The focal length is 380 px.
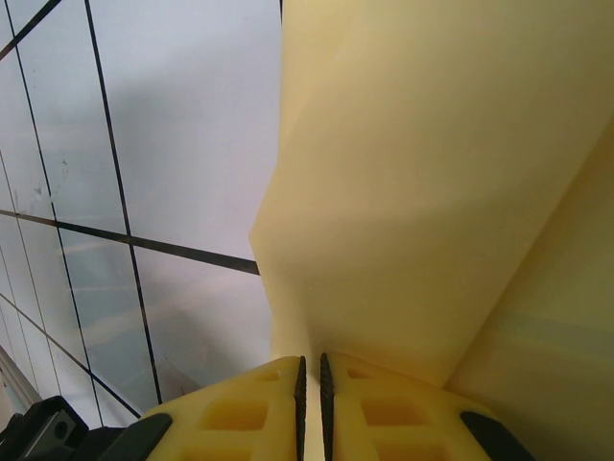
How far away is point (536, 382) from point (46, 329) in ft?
1.163

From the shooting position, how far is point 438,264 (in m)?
0.068

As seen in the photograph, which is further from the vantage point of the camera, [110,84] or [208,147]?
[110,84]

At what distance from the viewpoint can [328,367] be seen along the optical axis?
83 mm

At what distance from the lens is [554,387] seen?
0.200 feet

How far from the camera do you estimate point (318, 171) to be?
81 millimetres

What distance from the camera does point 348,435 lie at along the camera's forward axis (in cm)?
5.6

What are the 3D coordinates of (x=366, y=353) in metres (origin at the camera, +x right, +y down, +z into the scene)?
(0.013, 0.026, 0.084)

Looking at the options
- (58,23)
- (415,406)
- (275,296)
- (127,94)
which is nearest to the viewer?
(415,406)

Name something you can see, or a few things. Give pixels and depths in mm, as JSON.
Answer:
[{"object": "paper", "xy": [433, 191], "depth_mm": 65}]

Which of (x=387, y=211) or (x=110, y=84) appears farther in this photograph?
(x=110, y=84)

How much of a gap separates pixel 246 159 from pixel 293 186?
0.063 ft

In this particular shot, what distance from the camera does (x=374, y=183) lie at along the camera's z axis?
73 mm

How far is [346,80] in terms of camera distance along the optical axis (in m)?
0.072

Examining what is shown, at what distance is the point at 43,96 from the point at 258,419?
0.206 meters

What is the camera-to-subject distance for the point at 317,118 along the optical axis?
0.258ft

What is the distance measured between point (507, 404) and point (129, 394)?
19.8 centimetres

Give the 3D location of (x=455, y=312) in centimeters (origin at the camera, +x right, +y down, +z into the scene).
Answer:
(2.7, 1.4, 6.9)
